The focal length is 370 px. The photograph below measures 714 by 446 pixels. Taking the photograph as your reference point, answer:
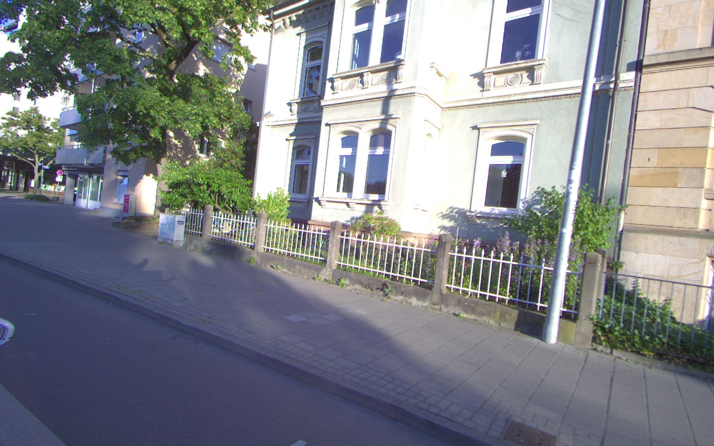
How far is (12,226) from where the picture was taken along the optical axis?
13117 mm

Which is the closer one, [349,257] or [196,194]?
[349,257]

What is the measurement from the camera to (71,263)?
304 inches

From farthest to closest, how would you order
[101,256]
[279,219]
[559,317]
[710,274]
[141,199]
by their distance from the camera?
1. [141,199]
2. [279,219]
3. [101,256]
4. [710,274]
5. [559,317]

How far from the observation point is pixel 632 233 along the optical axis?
791cm

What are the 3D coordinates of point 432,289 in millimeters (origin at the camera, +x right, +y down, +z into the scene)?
(1399, 1029, 6973)

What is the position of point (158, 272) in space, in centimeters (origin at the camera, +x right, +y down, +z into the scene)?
(-418, 80, 769)

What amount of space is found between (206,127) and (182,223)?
6.20 meters

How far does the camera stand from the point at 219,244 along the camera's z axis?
10.8 m

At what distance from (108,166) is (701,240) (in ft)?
88.0

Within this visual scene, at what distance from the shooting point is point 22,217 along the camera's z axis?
1652 centimetres

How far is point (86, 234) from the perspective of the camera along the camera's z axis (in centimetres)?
1305

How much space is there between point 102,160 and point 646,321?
26.8 m

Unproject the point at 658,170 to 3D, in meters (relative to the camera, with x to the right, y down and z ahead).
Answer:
(6.33, -1.27, 7.75)

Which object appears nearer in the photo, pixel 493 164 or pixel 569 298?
pixel 569 298

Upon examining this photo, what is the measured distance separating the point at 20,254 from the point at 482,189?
37.1ft

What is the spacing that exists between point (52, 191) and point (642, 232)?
7040 centimetres

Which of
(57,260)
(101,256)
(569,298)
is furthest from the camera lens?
(101,256)

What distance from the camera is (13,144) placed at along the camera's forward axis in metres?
39.0

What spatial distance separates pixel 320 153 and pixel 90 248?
7.03 m

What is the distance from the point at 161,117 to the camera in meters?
12.9

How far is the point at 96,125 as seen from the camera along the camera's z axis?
457 inches
